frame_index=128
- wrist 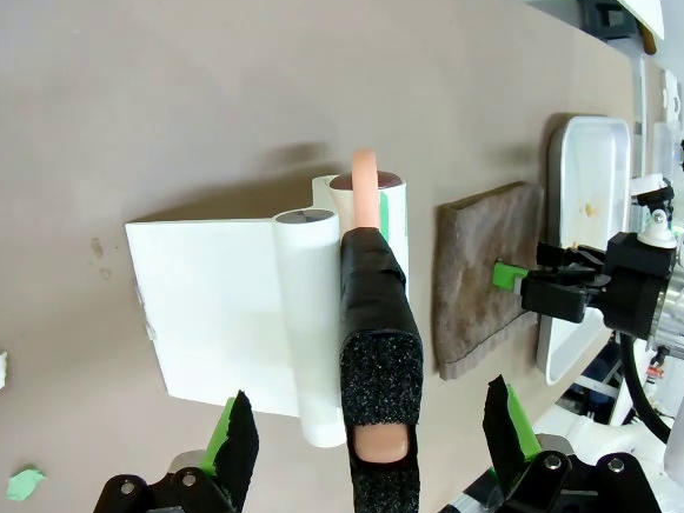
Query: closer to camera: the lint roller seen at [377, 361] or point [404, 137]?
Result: It looks like the lint roller seen at [377, 361] is nearer.
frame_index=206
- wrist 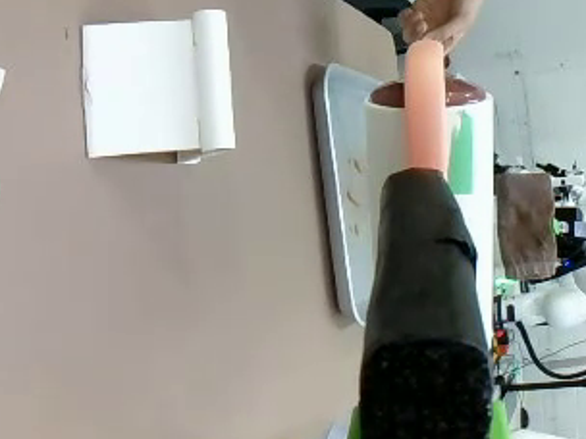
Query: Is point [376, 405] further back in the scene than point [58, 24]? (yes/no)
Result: No
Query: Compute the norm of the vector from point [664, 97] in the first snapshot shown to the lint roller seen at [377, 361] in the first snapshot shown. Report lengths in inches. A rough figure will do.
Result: Around 86 inches, point to point.
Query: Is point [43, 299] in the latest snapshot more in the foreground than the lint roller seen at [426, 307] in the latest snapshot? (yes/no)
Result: No
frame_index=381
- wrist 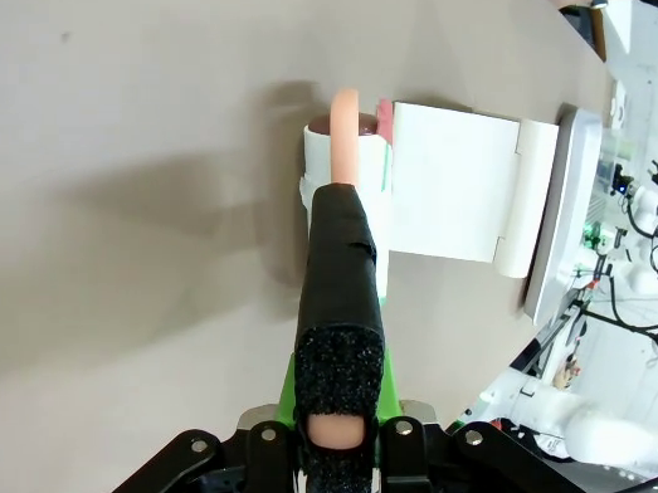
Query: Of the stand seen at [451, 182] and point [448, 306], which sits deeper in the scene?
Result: Farther: point [448, 306]
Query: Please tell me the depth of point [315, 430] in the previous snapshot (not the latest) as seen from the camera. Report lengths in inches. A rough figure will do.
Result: I'd say 33 inches.
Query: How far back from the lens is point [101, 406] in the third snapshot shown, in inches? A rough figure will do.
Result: Close to 7 inches.
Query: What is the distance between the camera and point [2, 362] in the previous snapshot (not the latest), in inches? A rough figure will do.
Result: 16 inches from the camera.
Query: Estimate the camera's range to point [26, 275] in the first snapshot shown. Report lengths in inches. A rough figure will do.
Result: About 7 inches.
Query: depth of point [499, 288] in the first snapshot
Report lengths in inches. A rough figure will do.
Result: Around 16 inches.
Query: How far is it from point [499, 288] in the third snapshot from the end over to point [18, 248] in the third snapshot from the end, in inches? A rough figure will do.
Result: Close to 16 inches.
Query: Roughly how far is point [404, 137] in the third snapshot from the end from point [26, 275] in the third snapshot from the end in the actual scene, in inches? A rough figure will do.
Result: Roughly 10 inches.
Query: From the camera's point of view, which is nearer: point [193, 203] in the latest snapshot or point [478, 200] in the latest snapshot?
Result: point [193, 203] in the latest snapshot
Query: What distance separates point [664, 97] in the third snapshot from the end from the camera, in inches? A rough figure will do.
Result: 59 inches or so.
